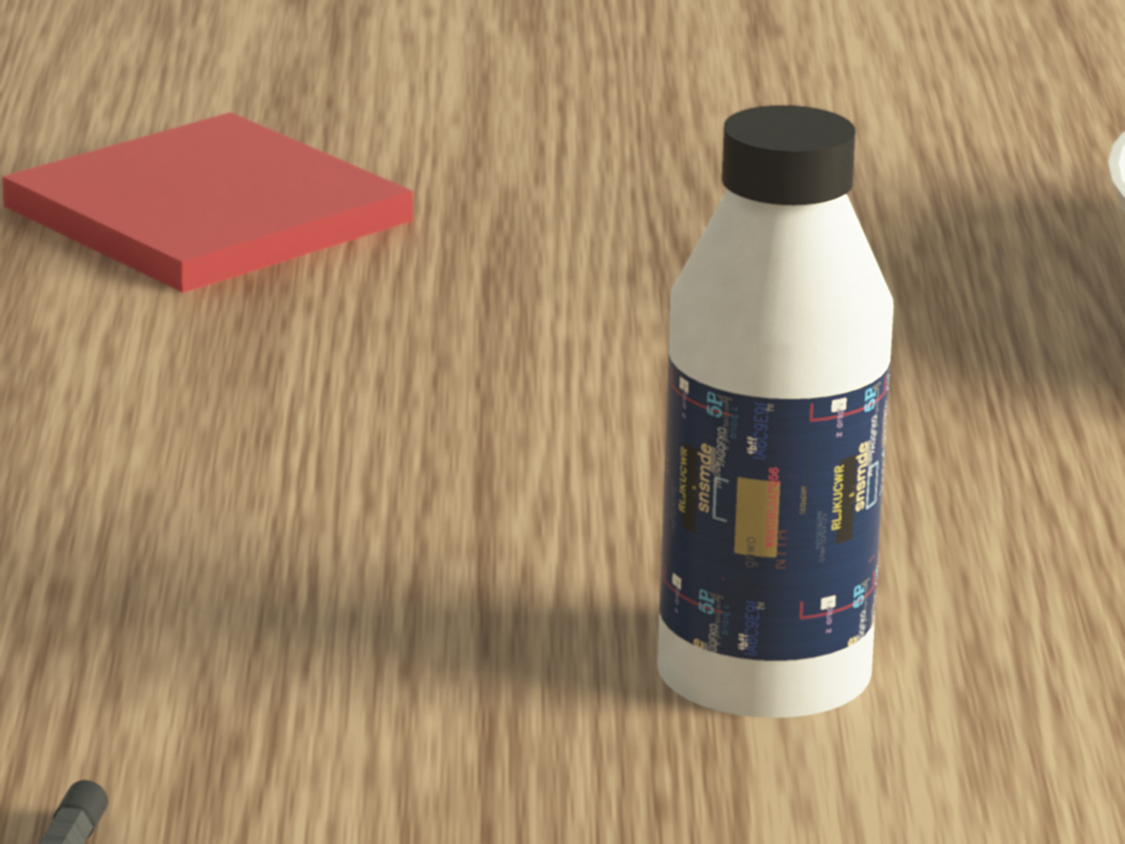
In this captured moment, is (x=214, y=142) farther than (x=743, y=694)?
Yes

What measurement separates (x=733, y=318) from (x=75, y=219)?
347mm

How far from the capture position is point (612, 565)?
1.05 metres

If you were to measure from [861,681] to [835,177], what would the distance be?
0.13m

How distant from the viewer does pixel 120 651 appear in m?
1.01

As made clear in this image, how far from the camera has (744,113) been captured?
959 mm

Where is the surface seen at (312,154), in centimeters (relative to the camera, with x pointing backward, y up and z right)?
(-128.6, 8.2, -7.7)

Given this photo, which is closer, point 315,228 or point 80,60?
point 315,228

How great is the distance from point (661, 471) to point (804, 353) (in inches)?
6.52

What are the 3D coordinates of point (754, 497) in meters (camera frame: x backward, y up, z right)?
(-0.961, -0.017, 0.044)

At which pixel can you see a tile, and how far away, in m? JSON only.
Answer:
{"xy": [207, 201], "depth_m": 1.248}

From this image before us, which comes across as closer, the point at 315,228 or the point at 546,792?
the point at 546,792

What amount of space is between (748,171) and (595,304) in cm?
26.9

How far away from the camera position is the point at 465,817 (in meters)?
0.94

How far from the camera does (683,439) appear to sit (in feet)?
3.17

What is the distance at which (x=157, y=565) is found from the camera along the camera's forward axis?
105.0 cm

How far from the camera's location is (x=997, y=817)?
0.94m

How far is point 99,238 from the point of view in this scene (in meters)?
1.23
